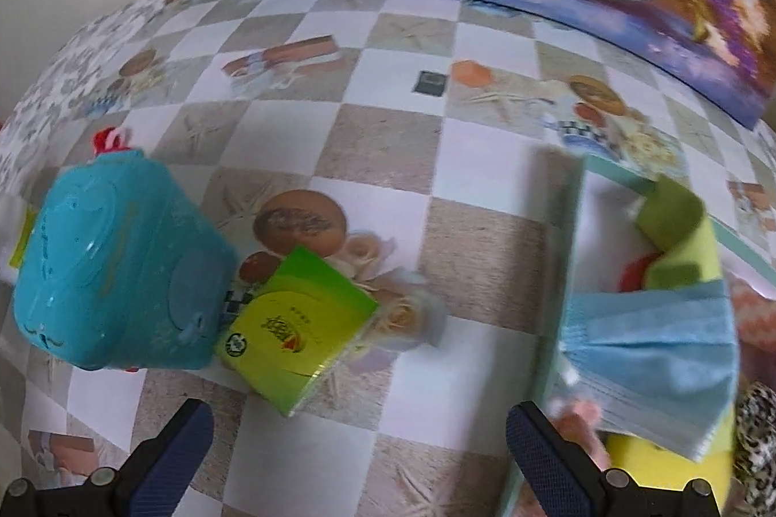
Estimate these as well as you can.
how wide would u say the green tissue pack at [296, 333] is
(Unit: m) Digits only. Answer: 0.062
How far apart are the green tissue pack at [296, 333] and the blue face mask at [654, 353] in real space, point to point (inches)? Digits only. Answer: 6.0
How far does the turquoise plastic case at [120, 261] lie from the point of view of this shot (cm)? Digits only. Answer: 9.4
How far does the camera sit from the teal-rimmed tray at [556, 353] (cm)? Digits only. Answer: 12.6
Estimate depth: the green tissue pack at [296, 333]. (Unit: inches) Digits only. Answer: 5.7
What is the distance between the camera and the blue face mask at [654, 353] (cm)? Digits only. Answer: 10.4
